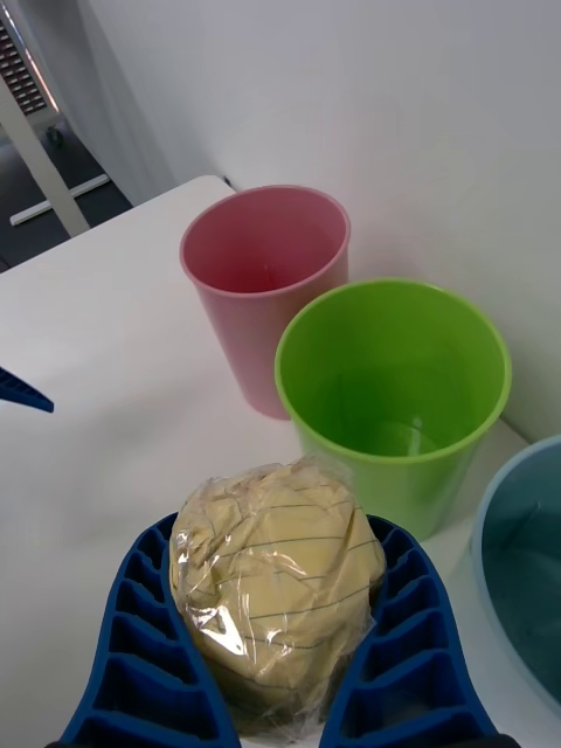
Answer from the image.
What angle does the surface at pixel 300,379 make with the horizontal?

approx. 85°

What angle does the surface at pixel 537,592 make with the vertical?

approx. 86°

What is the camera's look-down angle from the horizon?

approx. 53°

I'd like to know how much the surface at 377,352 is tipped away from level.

approx. 88°

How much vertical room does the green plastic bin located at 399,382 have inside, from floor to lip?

approx. 21 centimetres

